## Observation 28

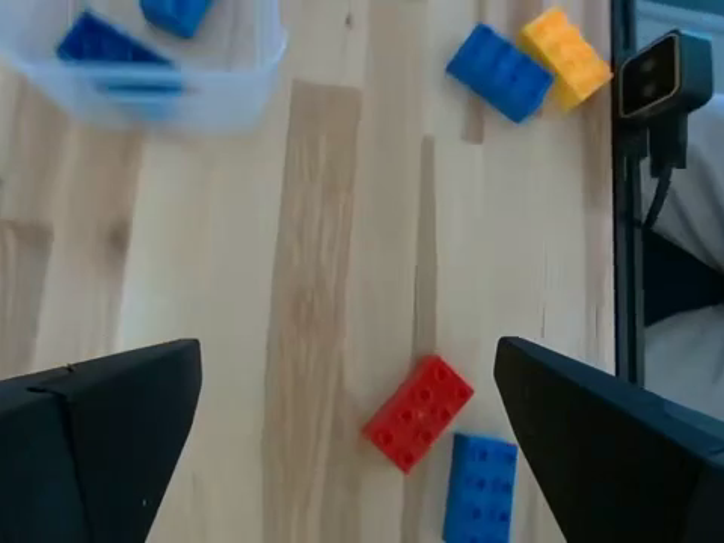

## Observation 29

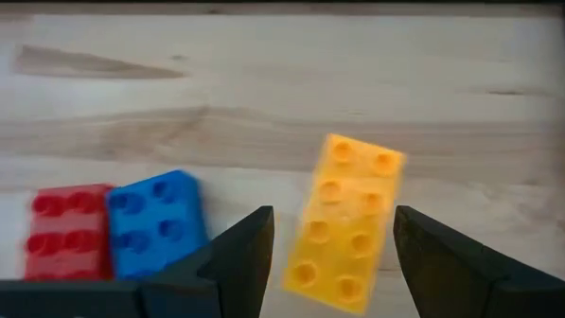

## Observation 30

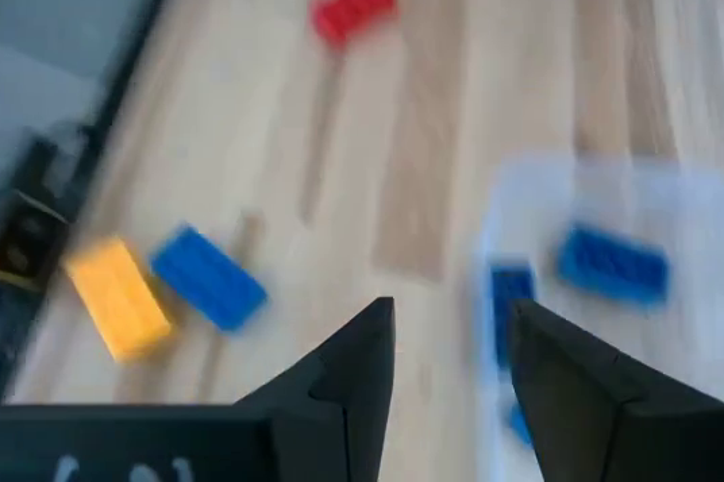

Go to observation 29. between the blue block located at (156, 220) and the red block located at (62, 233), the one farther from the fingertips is the red block.
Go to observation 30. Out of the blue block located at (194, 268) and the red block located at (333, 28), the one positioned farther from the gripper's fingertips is the red block.
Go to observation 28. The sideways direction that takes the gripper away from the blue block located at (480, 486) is left.
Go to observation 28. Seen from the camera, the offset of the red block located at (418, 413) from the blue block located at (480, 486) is 37 mm left, 43 mm up and 0 mm forward.
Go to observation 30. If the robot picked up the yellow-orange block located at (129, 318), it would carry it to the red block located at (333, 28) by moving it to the right in the frame.
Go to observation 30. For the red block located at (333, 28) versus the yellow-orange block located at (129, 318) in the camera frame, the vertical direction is up.
